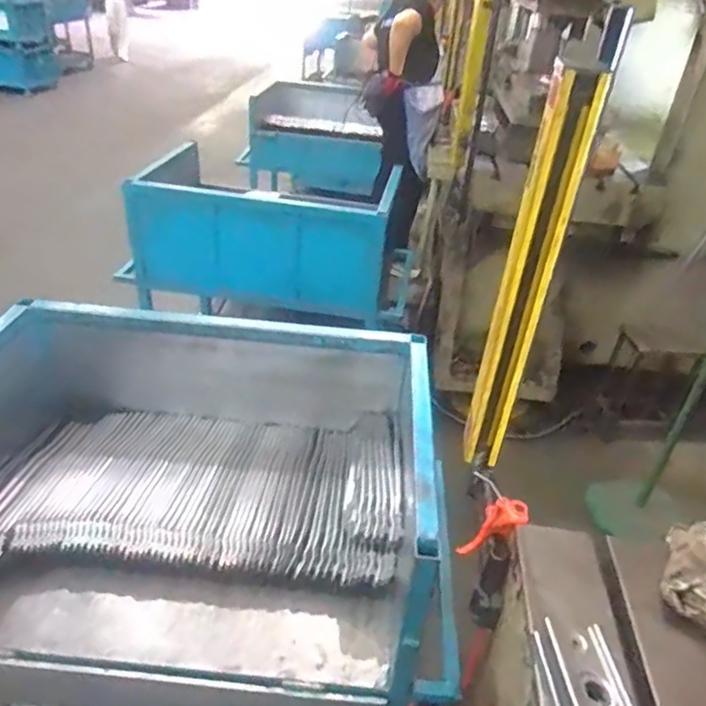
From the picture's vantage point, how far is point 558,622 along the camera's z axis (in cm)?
75.0

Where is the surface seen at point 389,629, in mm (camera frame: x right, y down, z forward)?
(77, 579, 1233)

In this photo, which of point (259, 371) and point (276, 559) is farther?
point (259, 371)

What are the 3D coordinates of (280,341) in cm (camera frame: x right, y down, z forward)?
(-18.2, -2.9, 147.7)

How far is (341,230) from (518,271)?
1.56 m

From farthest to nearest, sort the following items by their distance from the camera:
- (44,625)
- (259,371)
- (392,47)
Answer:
(392,47), (259,371), (44,625)

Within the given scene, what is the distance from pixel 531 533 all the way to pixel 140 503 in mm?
850

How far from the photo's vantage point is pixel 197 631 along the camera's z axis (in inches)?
48.07

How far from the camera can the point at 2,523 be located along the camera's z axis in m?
1.23

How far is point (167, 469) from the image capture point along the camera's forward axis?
54.95 inches

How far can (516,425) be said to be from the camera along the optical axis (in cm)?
282.1

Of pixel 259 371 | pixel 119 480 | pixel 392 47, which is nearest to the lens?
pixel 119 480

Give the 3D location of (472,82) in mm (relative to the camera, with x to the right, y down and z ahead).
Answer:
(426, -966, 2101)

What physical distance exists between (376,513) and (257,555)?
0.886 feet

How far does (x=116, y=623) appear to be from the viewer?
1194mm

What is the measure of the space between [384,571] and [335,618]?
14.0cm

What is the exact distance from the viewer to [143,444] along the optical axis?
4.815 ft

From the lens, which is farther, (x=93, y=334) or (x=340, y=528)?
(x=93, y=334)

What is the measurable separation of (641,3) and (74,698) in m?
2.52

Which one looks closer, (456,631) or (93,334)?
(456,631)

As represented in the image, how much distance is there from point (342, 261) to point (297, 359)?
2.888 feet

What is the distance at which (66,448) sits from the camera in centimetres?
143.1

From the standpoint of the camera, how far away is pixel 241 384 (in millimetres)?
1564
